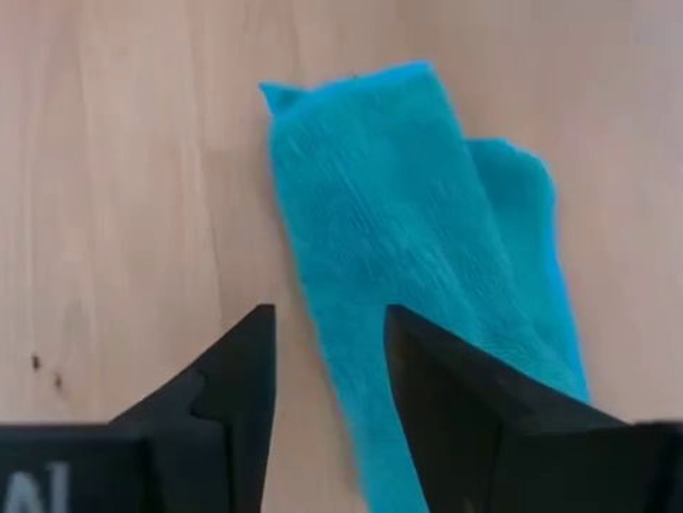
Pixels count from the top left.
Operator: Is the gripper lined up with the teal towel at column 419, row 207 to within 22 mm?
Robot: no
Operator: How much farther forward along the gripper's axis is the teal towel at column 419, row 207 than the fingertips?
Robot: I'd say 78 mm.
